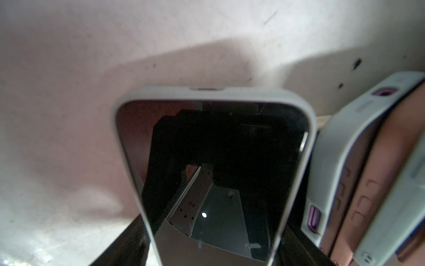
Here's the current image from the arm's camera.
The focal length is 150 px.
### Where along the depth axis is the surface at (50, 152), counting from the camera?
roughly 66 millimetres

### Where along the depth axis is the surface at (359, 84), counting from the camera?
roughly 75 millimetres

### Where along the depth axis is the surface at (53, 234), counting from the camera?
roughly 89 millimetres

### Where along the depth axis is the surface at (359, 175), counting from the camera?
roughly 77 millimetres

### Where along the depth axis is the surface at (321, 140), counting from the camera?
roughly 62 millimetres

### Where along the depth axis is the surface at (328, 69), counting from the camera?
roughly 68 millimetres

